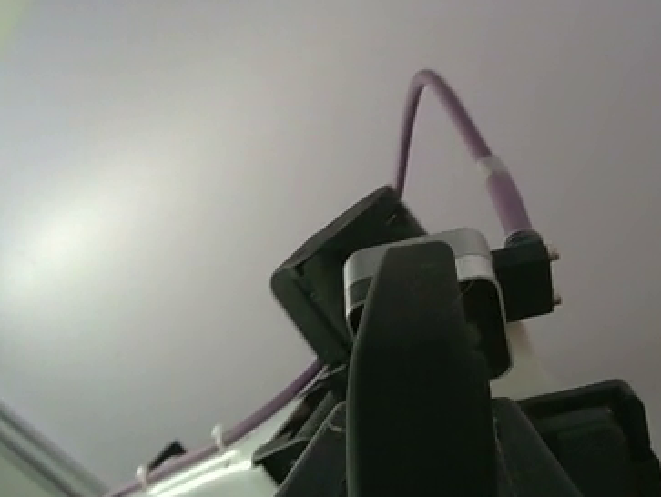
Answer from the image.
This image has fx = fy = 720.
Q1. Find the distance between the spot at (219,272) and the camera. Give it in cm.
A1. Approx. 83.7cm.

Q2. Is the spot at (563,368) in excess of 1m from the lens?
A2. No.

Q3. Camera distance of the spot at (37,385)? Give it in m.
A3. Approx. 0.915m.

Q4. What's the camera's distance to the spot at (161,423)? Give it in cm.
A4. Approx. 88.2cm.

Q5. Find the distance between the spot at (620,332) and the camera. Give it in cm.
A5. Approx. 73.4cm.

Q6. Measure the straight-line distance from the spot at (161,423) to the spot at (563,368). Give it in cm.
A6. Approx. 47.0cm.

